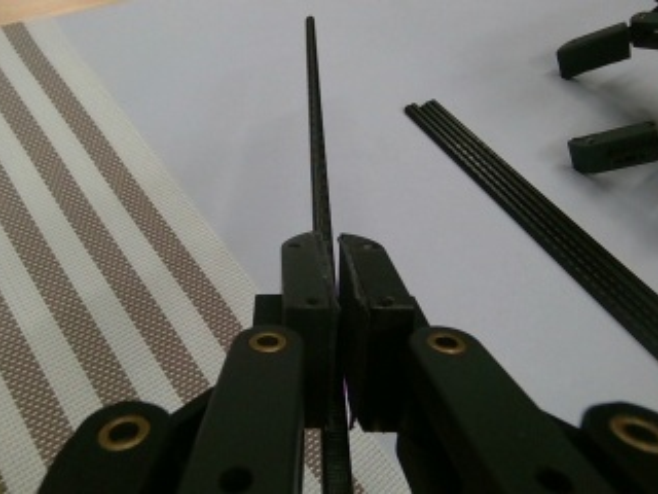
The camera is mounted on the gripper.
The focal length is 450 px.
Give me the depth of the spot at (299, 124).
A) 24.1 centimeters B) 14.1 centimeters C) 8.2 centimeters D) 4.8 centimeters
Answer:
A) 24.1 centimeters
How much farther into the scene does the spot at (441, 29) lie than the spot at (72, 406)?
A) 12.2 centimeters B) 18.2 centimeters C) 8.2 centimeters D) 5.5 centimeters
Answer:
B) 18.2 centimeters
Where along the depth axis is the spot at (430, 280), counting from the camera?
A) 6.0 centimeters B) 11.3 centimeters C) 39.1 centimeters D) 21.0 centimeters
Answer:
D) 21.0 centimeters
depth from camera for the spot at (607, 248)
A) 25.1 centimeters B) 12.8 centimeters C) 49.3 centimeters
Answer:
A) 25.1 centimeters
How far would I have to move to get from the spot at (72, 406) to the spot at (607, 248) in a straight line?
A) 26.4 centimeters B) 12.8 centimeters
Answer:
A) 26.4 centimeters
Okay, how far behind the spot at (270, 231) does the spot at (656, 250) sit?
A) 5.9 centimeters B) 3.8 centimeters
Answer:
A) 5.9 centimeters
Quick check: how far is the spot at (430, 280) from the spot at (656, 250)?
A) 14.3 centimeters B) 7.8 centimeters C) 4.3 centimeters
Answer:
A) 14.3 centimeters
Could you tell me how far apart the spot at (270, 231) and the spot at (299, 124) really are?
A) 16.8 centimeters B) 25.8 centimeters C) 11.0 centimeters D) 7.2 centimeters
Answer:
D) 7.2 centimeters
